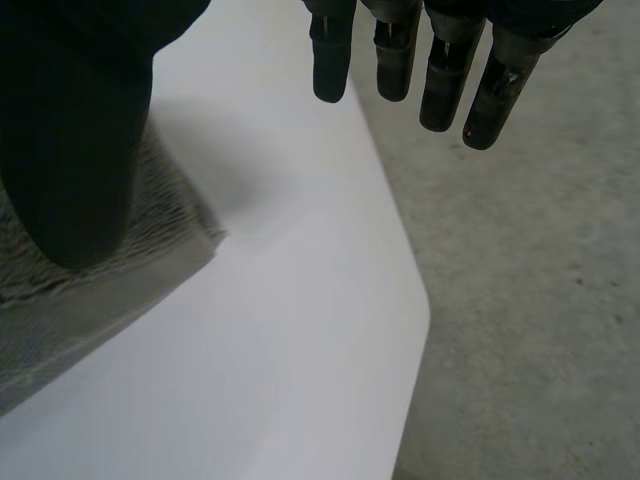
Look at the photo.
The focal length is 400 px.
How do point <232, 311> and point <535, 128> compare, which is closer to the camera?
Point <232, 311>

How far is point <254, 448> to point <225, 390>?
40mm

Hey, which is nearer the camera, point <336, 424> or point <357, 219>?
Point <336, 424>

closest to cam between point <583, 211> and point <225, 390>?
Point <225, 390>

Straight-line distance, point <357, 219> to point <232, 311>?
241mm

